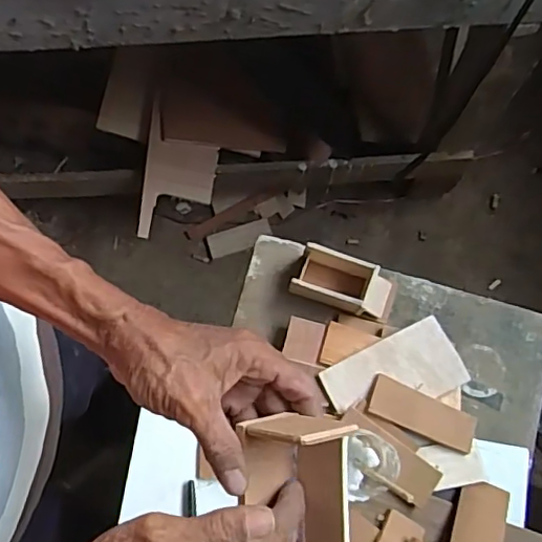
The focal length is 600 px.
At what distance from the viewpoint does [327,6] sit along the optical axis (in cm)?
73.2

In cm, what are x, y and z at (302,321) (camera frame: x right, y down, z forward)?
(3.3, 5.4, 63.0)

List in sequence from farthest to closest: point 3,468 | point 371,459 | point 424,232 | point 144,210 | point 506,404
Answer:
point 424,232 > point 144,210 > point 506,404 > point 371,459 > point 3,468

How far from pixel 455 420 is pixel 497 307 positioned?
0.145 m

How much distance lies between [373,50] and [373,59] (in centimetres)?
1.8

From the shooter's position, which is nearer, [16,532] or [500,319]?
[16,532]

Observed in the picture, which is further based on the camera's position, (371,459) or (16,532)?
(371,459)

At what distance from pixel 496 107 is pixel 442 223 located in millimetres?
338

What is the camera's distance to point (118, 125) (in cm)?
113.3

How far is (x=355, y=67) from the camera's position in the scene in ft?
4.208

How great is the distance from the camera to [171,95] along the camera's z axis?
3.749ft

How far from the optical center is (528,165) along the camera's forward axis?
133.2cm

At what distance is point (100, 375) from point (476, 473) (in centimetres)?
42.9

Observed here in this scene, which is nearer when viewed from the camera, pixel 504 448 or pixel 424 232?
pixel 504 448

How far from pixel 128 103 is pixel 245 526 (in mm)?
986

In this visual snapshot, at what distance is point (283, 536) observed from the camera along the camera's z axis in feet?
1.059

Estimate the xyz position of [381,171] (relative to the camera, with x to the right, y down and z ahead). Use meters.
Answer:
(0.205, -0.185, 1.138)

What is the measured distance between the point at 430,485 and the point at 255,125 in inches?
31.06

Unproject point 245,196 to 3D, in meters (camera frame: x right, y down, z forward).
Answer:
(-0.054, -0.155, 1.266)

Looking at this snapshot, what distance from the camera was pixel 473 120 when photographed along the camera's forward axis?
105.7 centimetres

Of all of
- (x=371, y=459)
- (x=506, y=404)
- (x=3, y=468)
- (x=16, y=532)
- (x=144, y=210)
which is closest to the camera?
(x=3, y=468)

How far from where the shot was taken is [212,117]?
3.781 feet

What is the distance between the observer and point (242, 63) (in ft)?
3.895
